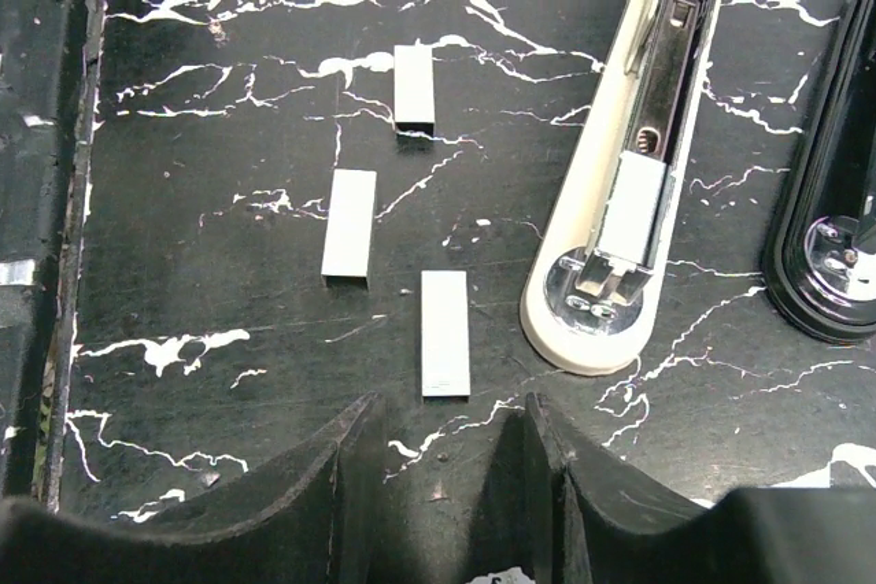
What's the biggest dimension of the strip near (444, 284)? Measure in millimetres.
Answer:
35mm.
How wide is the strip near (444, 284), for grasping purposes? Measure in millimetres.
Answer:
12mm.
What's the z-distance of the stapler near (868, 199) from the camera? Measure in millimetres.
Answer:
166mm.
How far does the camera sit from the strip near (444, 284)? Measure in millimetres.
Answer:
165mm.
